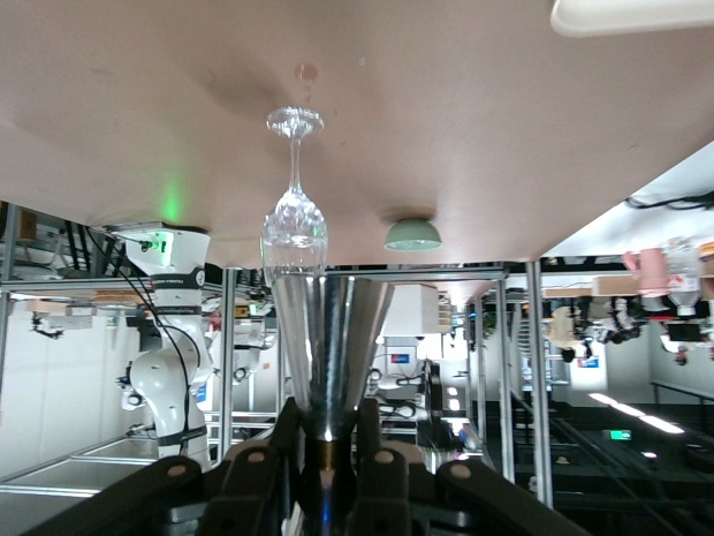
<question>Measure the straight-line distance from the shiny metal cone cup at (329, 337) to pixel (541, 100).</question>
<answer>0.459 m</answer>
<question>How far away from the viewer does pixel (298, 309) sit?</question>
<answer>0.131 m</answer>
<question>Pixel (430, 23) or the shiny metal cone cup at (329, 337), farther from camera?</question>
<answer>Pixel (430, 23)</answer>
